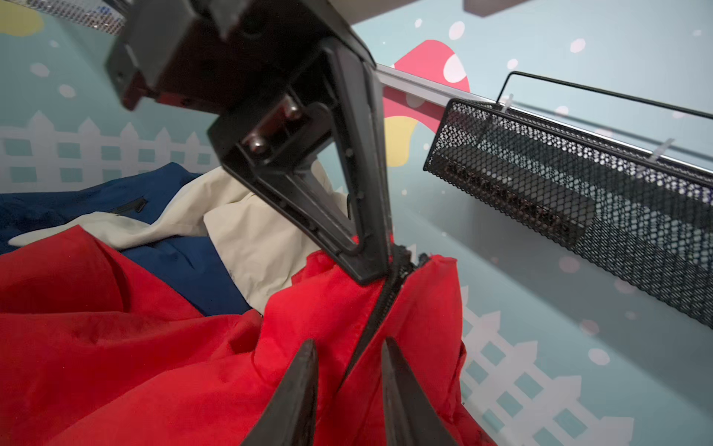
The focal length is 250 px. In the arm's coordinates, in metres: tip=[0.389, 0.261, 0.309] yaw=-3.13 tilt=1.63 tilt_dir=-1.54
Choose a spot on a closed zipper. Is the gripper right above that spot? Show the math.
Closed zipper: at (381, 304)
Where the gripper would land: (346, 369)
Gap right in the image ~ 0.006 m
Gap up in the image ~ 0.012 m
Image right, in the arm's axes = (cos(yaw), sin(yaw)) = (cos(-3.13), sin(-3.13)) = (-1.000, -0.012)
Image up, in the arm's axes = (-sin(yaw), cos(yaw)) = (0.012, -1.000)
Move = gap right * image right + gap up * image up = 0.006 * (-1.000, -0.012) + 0.012 * (0.012, -1.000) = (-0.006, -0.012) m
New position = tip + move = (0.389, 0.261) + (-0.006, -0.012) = (0.383, 0.249) m
Distance to move = sqrt((-0.006)**2 + (-0.012)**2) = 0.013 m
Lined up (within 0.02 m)? 0.013 < 0.02, so yes
